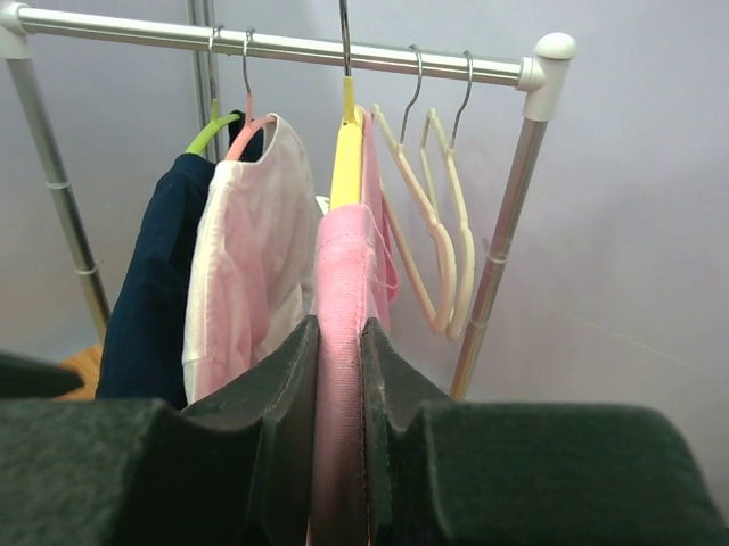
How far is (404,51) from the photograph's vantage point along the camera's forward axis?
35.9 cm

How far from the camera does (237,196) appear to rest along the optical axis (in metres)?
0.353

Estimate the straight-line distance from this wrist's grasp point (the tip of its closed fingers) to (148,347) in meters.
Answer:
0.197

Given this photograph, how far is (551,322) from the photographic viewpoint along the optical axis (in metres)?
0.624

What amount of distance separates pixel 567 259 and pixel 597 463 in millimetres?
601

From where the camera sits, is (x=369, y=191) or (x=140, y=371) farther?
(x=140, y=371)

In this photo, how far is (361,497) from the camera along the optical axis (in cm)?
10.1

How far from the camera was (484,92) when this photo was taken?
0.554 metres

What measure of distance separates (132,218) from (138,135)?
0.153 metres

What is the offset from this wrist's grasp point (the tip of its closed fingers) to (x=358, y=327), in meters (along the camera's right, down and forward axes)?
(0.006, -0.003, -0.021)

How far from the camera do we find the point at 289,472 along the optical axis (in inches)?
2.98

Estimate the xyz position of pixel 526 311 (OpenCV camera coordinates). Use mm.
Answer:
(240, 59, 640)

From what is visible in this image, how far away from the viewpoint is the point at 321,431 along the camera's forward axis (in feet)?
0.364

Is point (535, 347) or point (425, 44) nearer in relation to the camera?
point (425, 44)

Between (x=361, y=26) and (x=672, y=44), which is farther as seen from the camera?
(x=361, y=26)

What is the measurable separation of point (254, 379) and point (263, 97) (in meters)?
0.762

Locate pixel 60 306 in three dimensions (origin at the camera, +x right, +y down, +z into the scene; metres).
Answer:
(-0.524, 0.063, 0.767)

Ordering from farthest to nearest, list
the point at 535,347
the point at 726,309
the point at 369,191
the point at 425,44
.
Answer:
the point at 535,347, the point at 425,44, the point at 726,309, the point at 369,191

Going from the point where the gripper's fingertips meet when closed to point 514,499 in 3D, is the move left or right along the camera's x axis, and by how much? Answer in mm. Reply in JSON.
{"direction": "right", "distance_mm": 17}

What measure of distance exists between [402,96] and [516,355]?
422 millimetres

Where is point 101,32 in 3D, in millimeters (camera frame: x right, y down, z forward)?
(-225, -207, 381)

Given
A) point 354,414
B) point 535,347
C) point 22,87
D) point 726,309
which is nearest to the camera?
point 354,414

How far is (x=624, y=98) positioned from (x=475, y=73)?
0.224 metres

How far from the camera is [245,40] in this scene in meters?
0.365

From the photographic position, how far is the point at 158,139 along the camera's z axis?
0.795 metres

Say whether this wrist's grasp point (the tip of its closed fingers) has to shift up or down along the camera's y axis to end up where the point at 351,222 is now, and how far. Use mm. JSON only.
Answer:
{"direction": "up", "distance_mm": 36}

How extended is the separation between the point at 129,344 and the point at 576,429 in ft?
1.007
